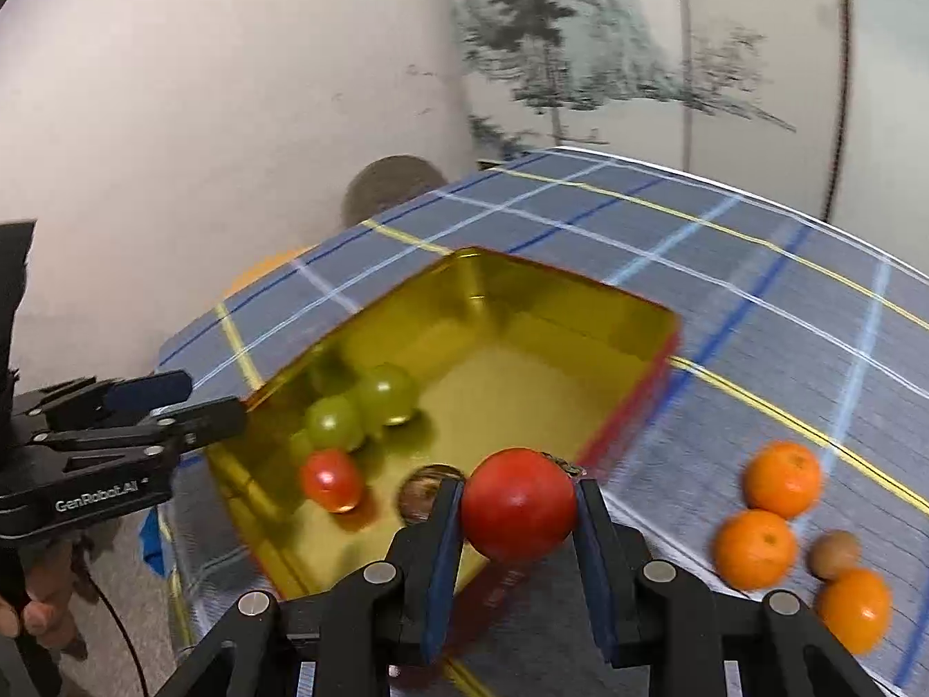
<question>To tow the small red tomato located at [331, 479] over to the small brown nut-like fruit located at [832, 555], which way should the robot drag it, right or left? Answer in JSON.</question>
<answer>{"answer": "right"}</answer>
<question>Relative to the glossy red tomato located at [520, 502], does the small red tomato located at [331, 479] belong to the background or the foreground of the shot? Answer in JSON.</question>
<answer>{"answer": "the background"}</answer>
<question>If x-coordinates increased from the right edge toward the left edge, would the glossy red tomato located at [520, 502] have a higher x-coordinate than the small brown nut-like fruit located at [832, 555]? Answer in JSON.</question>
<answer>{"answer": "yes"}</answer>
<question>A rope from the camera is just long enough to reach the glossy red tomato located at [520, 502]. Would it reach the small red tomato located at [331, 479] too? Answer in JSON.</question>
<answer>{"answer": "no"}</answer>
